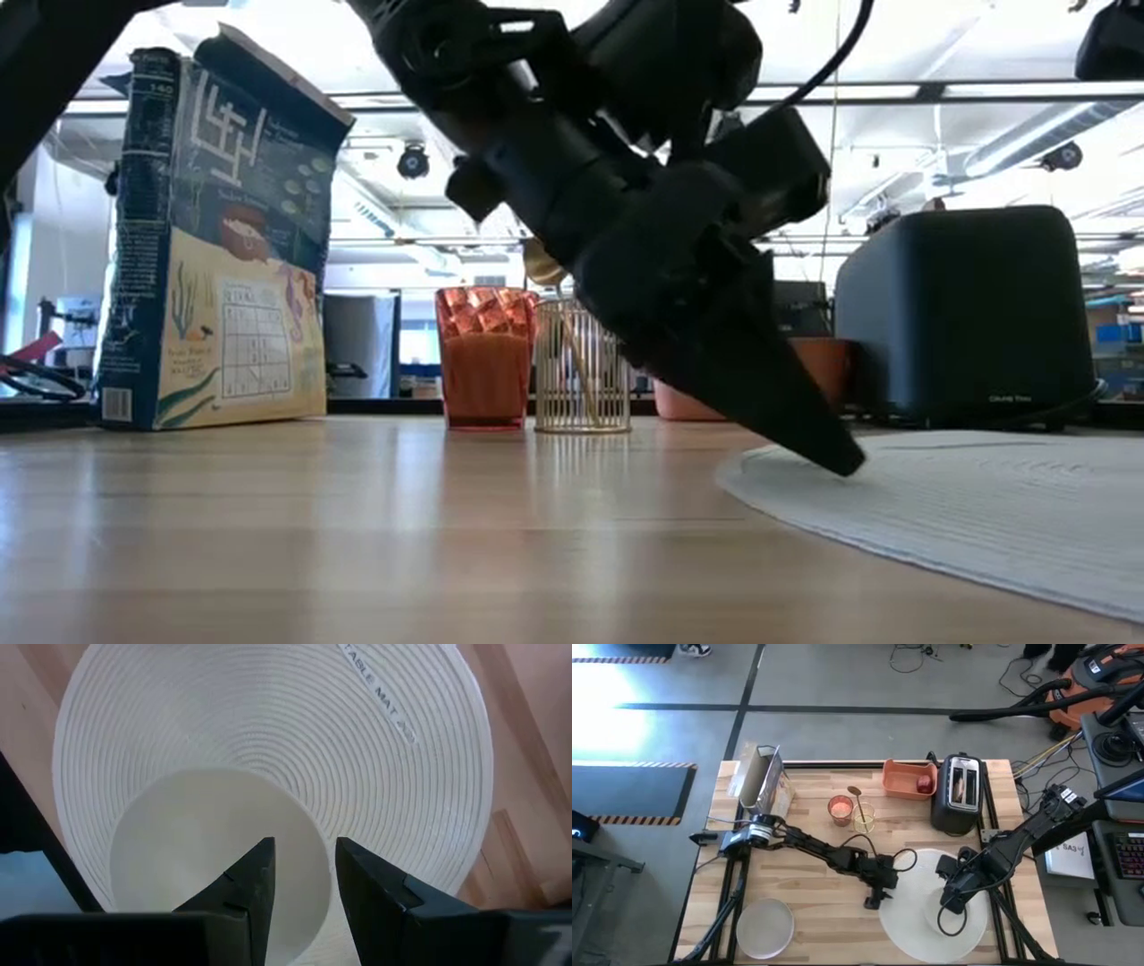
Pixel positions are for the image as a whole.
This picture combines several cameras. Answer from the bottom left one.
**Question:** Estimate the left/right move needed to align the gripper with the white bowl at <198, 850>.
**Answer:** About 9.1 centimeters to the left, I think.

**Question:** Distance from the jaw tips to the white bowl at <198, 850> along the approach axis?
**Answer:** Roughly 14.2 centimeters.

